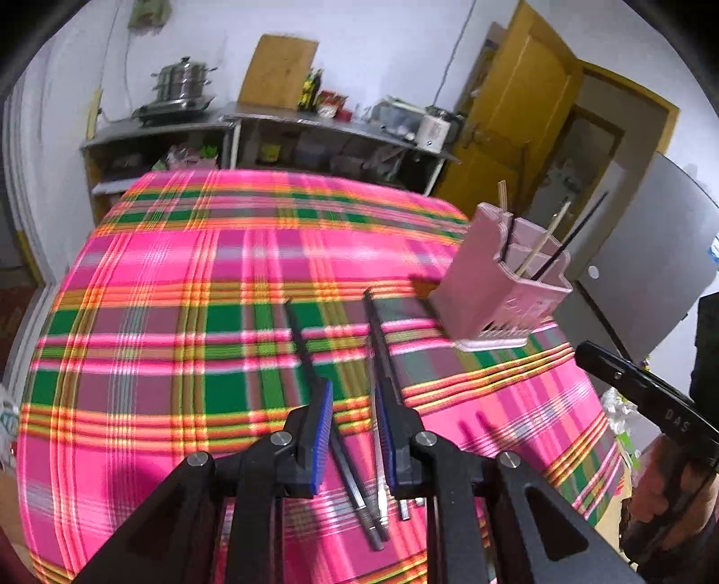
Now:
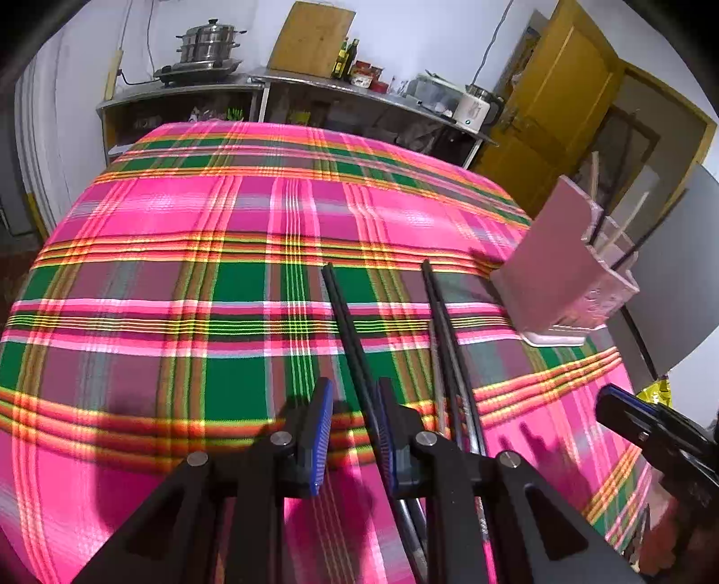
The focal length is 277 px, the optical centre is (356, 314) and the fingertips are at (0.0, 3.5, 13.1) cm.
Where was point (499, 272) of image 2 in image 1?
[435, 292]
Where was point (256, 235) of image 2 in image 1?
[234, 281]
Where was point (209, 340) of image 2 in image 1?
[205, 362]
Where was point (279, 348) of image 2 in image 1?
[254, 365]
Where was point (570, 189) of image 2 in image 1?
[483, 215]
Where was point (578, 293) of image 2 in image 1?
[496, 303]
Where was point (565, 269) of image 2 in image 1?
[484, 284]
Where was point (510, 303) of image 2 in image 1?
[445, 316]
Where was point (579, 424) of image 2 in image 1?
[517, 414]
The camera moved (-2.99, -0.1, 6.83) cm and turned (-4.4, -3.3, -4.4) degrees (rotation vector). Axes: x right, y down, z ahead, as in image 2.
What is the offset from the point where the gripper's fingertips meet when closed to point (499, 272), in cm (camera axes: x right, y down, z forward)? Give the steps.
Match in image 1: (435, 292)
Lens distortion: too large to triangulate
Depth ≈ 27.3 cm
Right of the camera ≈ 15.7 cm
Down from the camera ≈ -4.6 cm
From the fingertips = (right, down, depth) - fingertips = (15.7, -4.6, 27.3) - (0.0, 3.5, 13.1) = (15.7, -8.1, 14.2) cm
Is that point where the fingertips would close? no
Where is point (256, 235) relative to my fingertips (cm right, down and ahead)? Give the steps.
Match in image 1: (234, 281)
Lens distortion: too large to triangulate
Depth ≈ 20.6 cm
Right of the camera ≈ -8.0 cm
Down from the camera ≈ -6.3 cm
From the fingertips = (right, down, depth) - fingertips = (-8.0, -6.3, 20.6) - (0.0, 3.5, 13.1) = (-8.0, -9.8, 7.5) cm
Is that point where the fingertips would close? no
